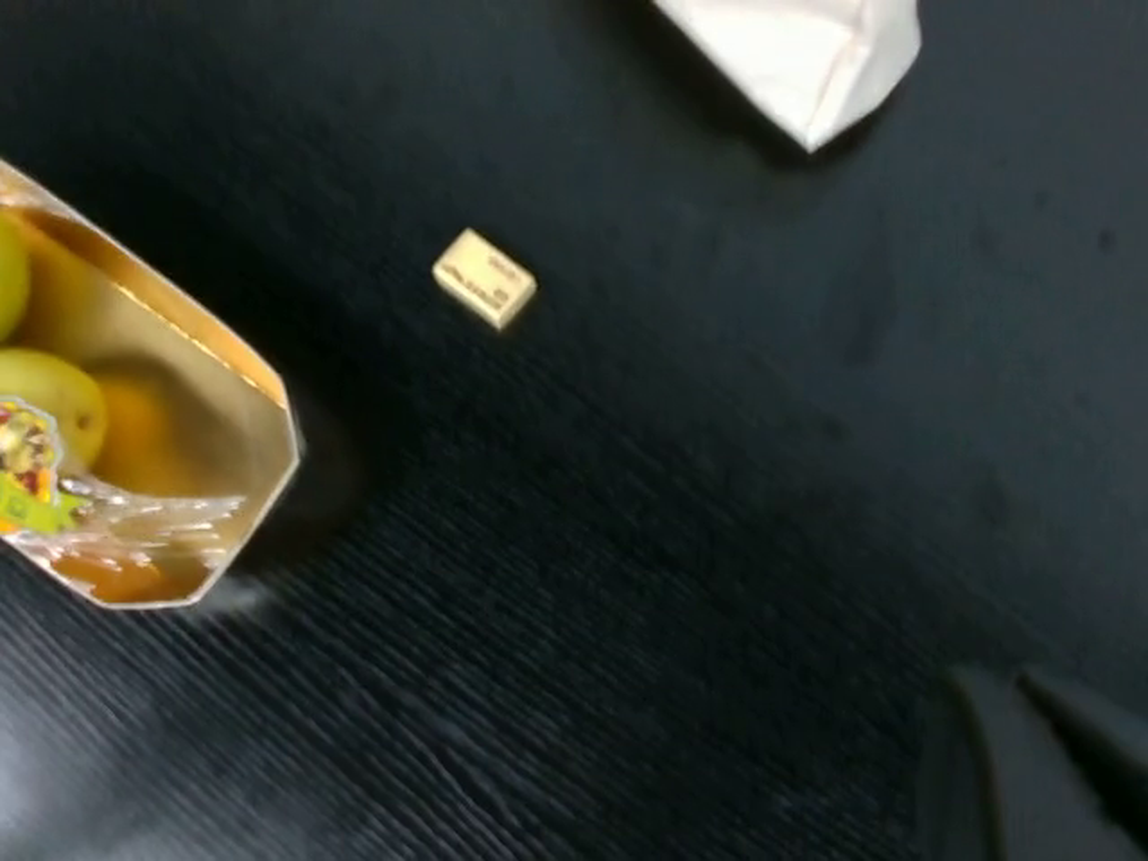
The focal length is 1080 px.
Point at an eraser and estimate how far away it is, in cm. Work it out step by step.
Position in the image: (476, 273)
Edge pixels: (447, 251), (523, 308)
Span in the image = sqrt((523 - 447)^2 + (308 - 251)^2) = 95 px
Physical span: about 3.8 cm
Depth = focal length * physical span / span in the image = 1080 * 3.8 / 95 = 43.2 cm
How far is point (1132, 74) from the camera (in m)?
0.445
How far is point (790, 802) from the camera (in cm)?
39.0
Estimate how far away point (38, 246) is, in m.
0.431
